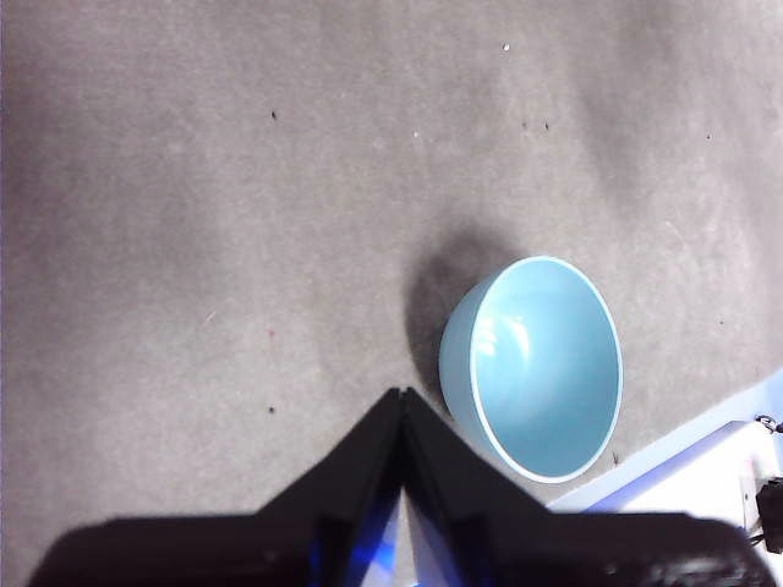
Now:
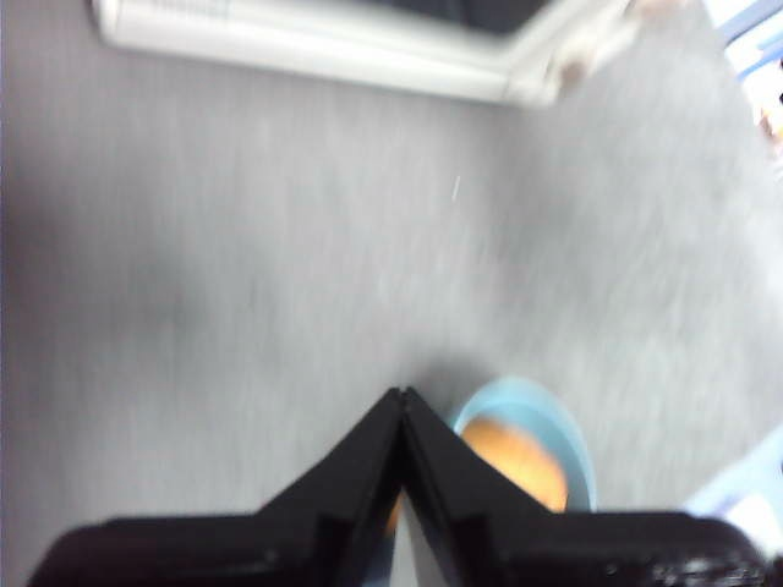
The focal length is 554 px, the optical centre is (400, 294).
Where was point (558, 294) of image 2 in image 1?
[600, 184]
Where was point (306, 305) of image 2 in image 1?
[332, 144]
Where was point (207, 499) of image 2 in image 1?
[212, 335]
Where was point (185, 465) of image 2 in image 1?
[189, 295]
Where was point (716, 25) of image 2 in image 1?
out of view
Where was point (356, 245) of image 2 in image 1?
[392, 87]
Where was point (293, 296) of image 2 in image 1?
[318, 131]
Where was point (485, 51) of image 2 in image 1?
out of view
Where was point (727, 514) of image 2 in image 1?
[733, 434]
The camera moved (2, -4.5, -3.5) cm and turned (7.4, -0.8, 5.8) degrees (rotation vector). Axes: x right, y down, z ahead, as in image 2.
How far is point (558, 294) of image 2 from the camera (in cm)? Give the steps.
Match in image 1: (600, 184)
Lens distortion: small
With the camera's turn undone = (600, 184) rotated by (-7.4, 0.8, -5.8) degrees = (596, 237)
Parallax in y = 237 - 294 = -57 px
Pixels from centre = 237 - 294 = -57 px
Depth = (focal length * move down - pixels from centre * move ahead) / parallax = (554 * (-4.5) - (-57) * (-3.5)) / (-57) = (-2493 - 199.5) / (-57) = -2692.5 / (-57) = 47.2 cm
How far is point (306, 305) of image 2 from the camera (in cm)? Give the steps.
Match in image 1: (332, 144)
Lens distortion: small
With the camera's turn undone = (332, 144) rotated by (-7.4, 0.8, -5.8) degrees = (331, 226)
Parallax in y = 226 - 305 = -79 px
Pixels from centre = 226 - 294 = -68 px
Depth = (focal length * move down - pixels from centre * move ahead) / parallax = (554 * (-4.5) - (-68) * (-3.5)) / (-79) = (-2493 - 238) / (-79) = -2731 / (-79) = 34.6 cm
